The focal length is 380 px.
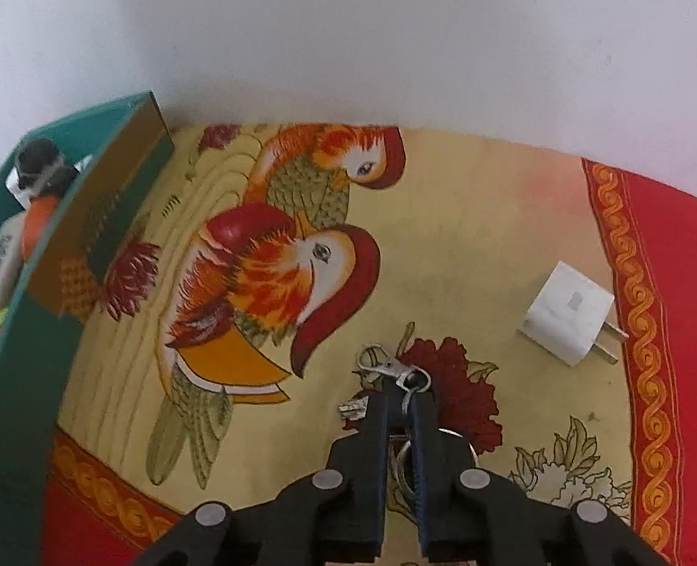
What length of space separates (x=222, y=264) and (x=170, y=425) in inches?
3.06

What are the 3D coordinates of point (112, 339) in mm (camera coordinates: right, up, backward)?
(-119, -26, -163)

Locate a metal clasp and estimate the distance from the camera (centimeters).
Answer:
(389,368), 14.0 centimeters

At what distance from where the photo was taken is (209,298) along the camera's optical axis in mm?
167

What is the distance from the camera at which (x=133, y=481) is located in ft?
0.413

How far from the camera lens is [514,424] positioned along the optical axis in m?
0.122

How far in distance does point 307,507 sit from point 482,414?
0.269 ft

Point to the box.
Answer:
(10, 386)

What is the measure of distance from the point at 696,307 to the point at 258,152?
0.258 m

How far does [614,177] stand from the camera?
0.176 metres

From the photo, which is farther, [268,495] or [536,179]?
[536,179]

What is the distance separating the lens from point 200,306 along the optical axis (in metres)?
0.166

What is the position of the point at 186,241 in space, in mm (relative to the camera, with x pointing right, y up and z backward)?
(-86, 23, -188)

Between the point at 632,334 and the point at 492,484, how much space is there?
0.112m

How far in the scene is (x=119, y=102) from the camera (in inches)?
7.96

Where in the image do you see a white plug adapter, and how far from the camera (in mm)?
(569,318), 121 mm

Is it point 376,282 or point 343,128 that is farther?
point 343,128

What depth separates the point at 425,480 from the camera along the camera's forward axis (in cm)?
7.6

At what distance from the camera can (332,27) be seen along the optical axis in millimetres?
171

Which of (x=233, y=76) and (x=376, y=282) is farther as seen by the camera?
(x=233, y=76)
